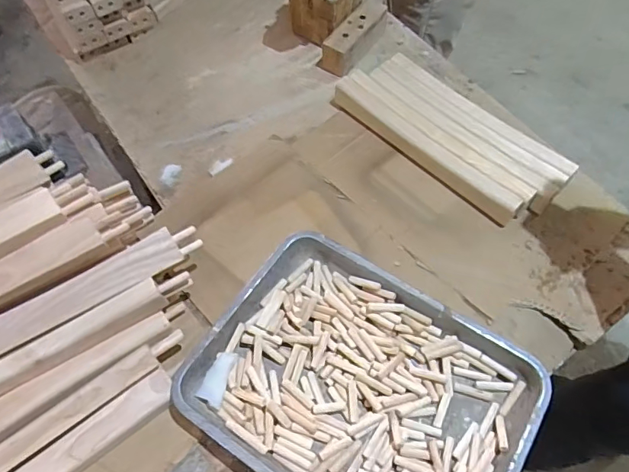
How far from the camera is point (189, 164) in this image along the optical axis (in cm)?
80.6

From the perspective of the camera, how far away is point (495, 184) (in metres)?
0.722

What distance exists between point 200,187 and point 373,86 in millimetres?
335

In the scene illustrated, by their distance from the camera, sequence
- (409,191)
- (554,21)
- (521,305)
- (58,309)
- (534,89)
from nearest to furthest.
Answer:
1. (58,309)
2. (521,305)
3. (409,191)
4. (534,89)
5. (554,21)

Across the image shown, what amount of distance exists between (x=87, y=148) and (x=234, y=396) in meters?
0.509

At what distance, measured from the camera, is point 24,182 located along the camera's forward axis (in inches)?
26.52

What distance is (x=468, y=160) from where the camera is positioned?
74.7 cm

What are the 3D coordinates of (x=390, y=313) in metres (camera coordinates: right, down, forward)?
(0.103, 0.103, 0.639)

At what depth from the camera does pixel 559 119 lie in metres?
1.695

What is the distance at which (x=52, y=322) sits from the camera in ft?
1.901

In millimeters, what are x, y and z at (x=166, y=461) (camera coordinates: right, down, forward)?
(-178, 272, 582)

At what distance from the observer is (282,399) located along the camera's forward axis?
1.955 feet

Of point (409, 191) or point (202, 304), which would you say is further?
point (409, 191)

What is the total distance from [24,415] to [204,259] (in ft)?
0.940

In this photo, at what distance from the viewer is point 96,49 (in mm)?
902

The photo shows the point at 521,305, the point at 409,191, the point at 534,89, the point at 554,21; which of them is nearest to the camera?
the point at 521,305

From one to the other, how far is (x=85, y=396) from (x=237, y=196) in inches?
13.75

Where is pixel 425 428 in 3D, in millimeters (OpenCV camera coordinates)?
(135, 234, 579)

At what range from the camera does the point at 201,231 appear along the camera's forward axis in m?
0.722

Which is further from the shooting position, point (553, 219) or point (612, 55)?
point (612, 55)

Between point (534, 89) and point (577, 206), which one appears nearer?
point (577, 206)

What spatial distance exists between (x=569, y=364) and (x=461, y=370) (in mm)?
1078

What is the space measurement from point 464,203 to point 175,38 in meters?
0.647
